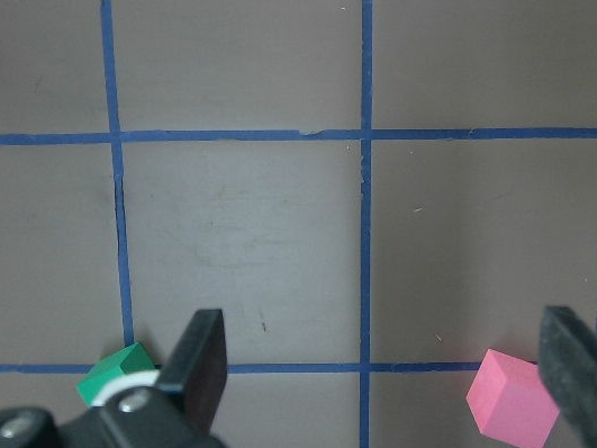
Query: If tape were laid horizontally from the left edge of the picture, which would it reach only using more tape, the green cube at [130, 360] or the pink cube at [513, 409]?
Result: the pink cube
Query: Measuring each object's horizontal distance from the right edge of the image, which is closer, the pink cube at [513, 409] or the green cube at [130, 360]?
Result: the pink cube
